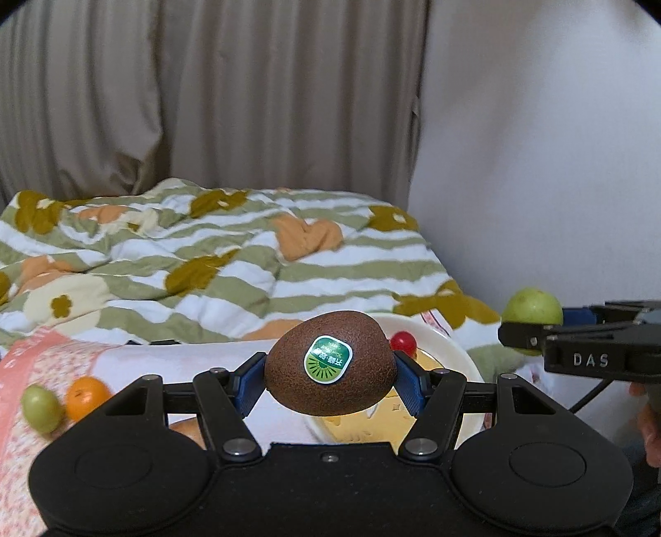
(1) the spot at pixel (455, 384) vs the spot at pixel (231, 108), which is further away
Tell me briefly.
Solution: Looks like the spot at pixel (231, 108).
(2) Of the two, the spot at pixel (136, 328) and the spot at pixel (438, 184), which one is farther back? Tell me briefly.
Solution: the spot at pixel (438, 184)
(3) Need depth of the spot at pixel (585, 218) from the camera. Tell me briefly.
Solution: 51.9 centimetres or so.
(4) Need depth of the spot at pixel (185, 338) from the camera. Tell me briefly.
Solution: Somewhere near 53.4 centimetres.
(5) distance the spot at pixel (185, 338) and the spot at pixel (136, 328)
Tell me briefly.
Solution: Around 14.8 centimetres, point to point.
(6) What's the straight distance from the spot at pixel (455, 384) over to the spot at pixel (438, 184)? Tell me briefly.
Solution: Close to 116.5 centimetres.
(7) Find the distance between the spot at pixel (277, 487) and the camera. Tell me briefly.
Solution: Roughly 5.0 centimetres.
